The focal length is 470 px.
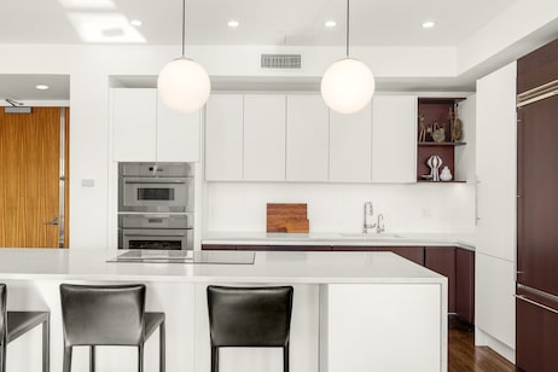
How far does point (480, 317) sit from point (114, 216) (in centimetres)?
346

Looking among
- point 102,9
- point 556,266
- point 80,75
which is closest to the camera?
point 556,266

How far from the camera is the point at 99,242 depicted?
14.7ft

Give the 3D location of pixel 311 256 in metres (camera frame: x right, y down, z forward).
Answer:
(0.21, 0.47, 3.16)

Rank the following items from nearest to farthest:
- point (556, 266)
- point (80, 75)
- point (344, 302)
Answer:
point (344, 302) < point (556, 266) < point (80, 75)

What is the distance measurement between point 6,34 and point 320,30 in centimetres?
276

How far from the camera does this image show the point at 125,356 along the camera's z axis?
2744 mm

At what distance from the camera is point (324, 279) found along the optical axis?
2.39m

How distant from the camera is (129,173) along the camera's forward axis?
4.53 meters

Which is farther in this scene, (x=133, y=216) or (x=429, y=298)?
(x=133, y=216)

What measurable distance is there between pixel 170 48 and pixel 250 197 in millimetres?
1781

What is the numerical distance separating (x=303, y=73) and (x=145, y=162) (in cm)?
174

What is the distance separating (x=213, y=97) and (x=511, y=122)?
8.96ft

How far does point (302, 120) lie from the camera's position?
4891 millimetres

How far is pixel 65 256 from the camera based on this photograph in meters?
2.92

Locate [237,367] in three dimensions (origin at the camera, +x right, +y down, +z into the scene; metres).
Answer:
(-0.25, 1.07, 2.75)

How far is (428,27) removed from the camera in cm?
407

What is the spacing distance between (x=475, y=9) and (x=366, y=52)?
1.10 m

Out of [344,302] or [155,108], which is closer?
[344,302]

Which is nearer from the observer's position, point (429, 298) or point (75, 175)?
point (429, 298)

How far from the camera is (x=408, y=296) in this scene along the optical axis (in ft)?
8.00

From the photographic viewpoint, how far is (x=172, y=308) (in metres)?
2.75

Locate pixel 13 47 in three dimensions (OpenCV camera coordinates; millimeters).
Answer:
(-2502, -1304, 4377)
